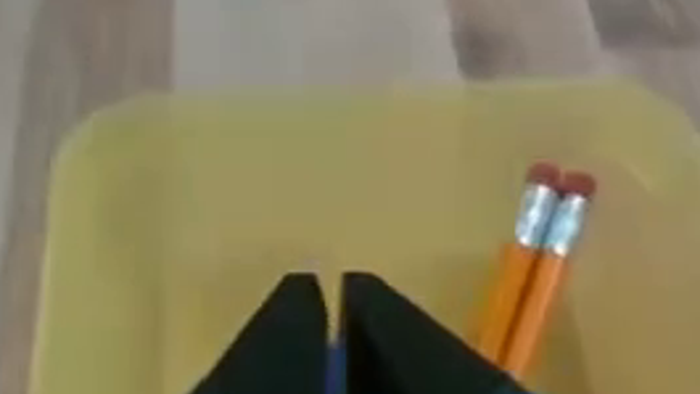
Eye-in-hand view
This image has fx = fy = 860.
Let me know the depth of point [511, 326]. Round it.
Point [511, 326] sits about 20 centimetres away.
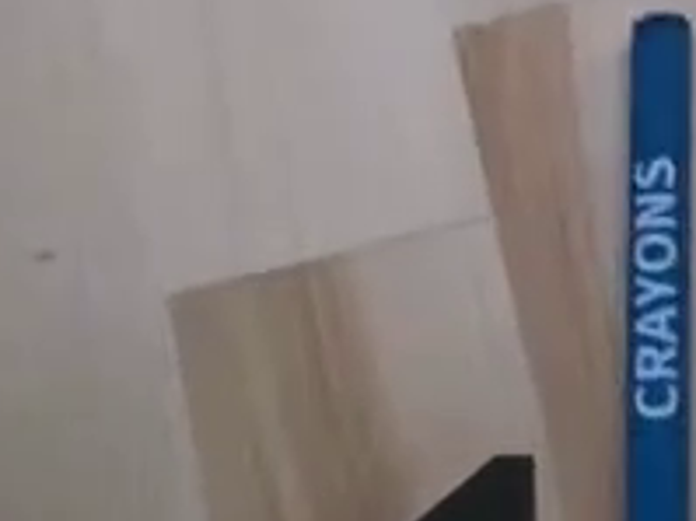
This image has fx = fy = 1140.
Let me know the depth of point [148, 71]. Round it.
Point [148, 71] sits about 15 centimetres away.
